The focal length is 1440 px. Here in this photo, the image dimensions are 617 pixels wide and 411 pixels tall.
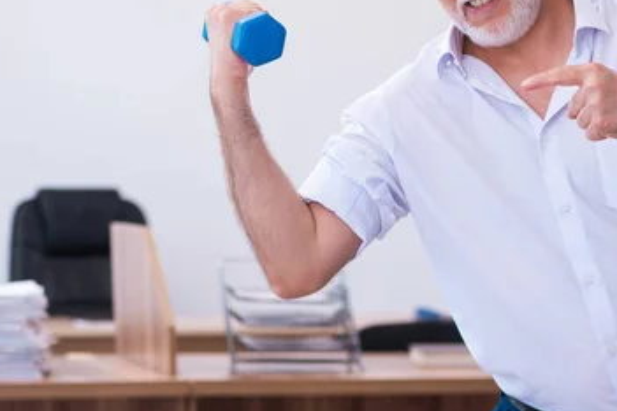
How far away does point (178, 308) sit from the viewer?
7.04 m

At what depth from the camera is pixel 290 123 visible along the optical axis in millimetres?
7157

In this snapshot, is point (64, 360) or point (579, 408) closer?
point (579, 408)

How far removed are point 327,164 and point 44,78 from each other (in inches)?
200

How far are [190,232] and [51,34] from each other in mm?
1172

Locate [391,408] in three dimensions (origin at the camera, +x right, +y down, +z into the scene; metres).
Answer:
(0.20, 0.50, 3.54)

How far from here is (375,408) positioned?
139 inches

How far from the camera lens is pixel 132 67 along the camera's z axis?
23.1 feet

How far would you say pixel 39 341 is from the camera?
337 cm

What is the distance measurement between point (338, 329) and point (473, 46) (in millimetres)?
1427

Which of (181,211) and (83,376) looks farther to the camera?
(181,211)

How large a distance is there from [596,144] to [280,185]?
441 mm

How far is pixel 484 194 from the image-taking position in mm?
2016

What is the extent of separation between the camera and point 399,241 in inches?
286

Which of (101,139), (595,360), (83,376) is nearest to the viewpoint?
(595,360)

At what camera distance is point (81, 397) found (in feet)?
11.0

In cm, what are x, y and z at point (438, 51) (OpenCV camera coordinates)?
(19, -23, 210)

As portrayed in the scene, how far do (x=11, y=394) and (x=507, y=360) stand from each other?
1.61 meters

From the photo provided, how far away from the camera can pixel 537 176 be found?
1989 mm

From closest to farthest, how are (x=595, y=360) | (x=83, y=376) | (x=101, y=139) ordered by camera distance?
(x=595, y=360)
(x=83, y=376)
(x=101, y=139)

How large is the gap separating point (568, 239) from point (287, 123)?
17.2 feet

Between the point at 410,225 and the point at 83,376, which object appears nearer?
the point at 83,376

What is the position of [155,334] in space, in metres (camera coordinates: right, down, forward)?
(-0.36, 0.31, 3.45)
